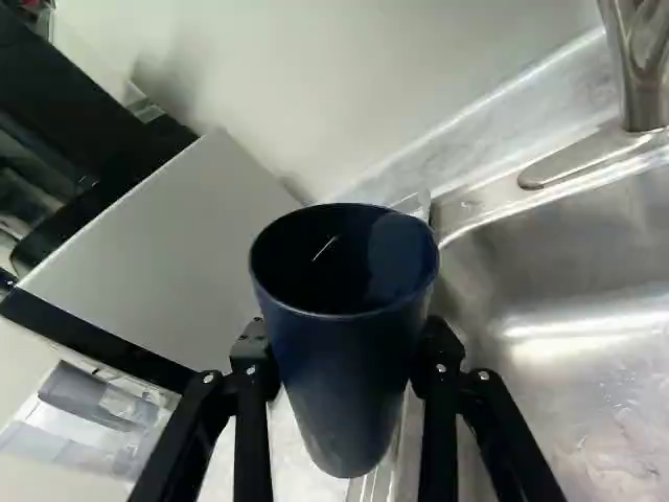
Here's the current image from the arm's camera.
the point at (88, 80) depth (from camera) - 0.33 m
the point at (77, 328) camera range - 0.24 m
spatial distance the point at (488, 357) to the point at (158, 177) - 0.54 m
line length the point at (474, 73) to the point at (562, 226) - 0.24 m
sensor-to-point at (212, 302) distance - 0.34 m
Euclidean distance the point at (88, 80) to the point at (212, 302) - 0.36 m
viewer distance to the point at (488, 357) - 0.38 m
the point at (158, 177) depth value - 0.33 m
